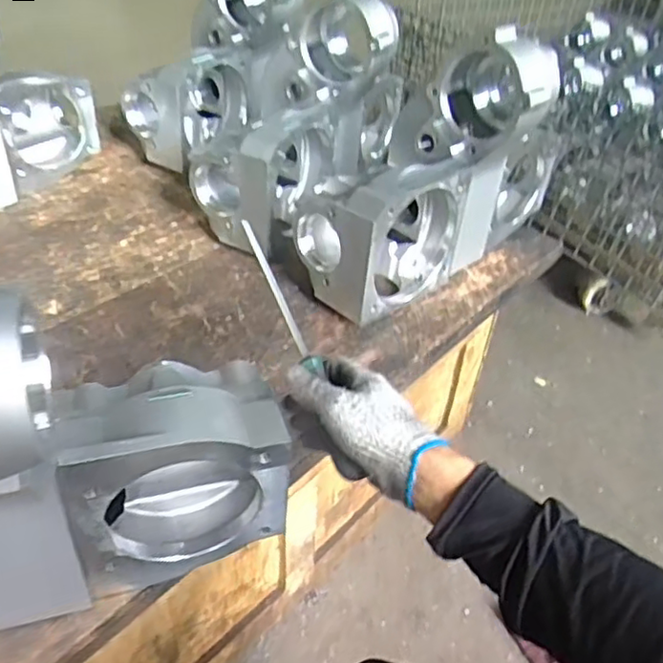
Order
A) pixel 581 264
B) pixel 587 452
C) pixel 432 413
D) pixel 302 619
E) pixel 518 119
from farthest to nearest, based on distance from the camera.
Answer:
pixel 581 264 → pixel 587 452 → pixel 432 413 → pixel 302 619 → pixel 518 119

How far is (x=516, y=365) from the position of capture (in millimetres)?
1629

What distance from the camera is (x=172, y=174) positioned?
1151 millimetres

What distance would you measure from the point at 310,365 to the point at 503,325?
4.137ft

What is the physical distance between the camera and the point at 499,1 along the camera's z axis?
2444 mm

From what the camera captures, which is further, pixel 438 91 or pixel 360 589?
pixel 360 589

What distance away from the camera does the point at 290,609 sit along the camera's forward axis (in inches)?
42.62

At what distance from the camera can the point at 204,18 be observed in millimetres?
1140

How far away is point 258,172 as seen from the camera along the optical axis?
85.2cm

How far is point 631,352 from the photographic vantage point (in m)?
1.77

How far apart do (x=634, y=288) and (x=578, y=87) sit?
66.8cm

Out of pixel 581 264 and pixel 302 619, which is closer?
pixel 302 619

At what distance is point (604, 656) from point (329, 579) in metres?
0.79

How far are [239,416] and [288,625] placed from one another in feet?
2.26

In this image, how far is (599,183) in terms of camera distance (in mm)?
1772

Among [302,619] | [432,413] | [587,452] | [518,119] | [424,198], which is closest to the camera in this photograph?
[518,119]

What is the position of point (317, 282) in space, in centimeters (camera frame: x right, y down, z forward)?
(-1.9, -6.6, 86.4)

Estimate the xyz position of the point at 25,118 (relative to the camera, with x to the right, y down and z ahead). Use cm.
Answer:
(-52.4, -36.4, 110.1)

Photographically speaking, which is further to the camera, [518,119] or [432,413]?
[432,413]

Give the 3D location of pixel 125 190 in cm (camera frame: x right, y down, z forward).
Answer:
(-35.1, -24.0, 109.7)

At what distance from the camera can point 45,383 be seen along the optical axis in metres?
0.42

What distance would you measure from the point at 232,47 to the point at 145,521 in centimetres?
87.6

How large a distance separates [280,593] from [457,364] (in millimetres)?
526
